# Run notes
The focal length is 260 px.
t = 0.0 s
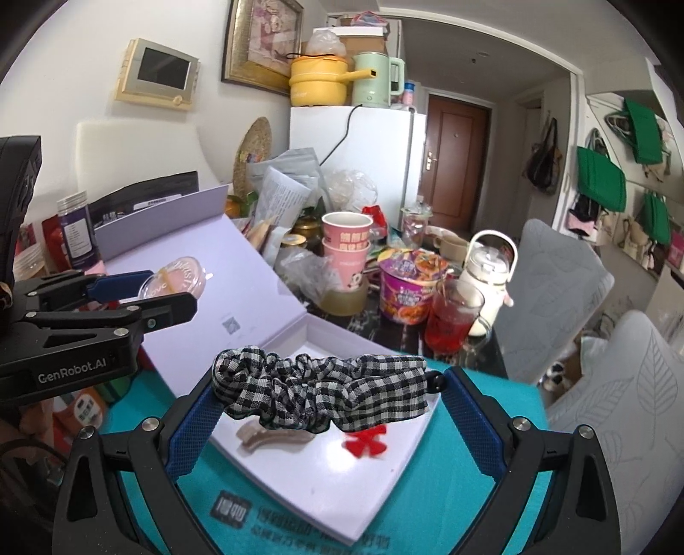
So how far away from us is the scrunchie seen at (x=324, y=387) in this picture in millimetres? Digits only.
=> 101
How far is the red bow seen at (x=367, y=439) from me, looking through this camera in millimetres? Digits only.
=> 252
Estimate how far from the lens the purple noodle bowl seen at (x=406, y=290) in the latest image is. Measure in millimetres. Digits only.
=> 438
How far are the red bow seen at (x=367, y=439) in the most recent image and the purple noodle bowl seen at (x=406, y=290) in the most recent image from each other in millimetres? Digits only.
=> 262
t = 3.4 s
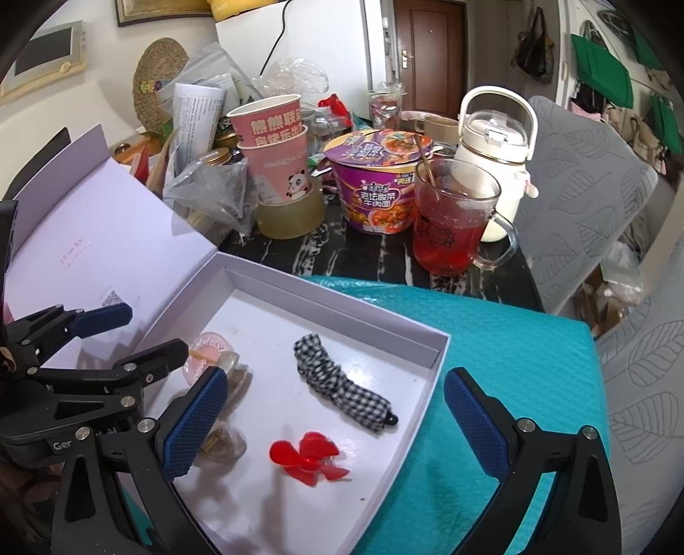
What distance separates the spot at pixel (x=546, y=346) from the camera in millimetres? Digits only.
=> 185
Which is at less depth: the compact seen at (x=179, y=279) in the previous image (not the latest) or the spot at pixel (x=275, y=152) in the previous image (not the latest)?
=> compact seen at (x=179, y=279) in the previous image (not the latest)
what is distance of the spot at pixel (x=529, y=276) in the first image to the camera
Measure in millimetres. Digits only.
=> 637
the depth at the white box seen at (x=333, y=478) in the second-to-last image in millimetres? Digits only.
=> 230
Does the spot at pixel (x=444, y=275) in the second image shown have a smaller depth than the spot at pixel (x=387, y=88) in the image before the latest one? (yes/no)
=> yes
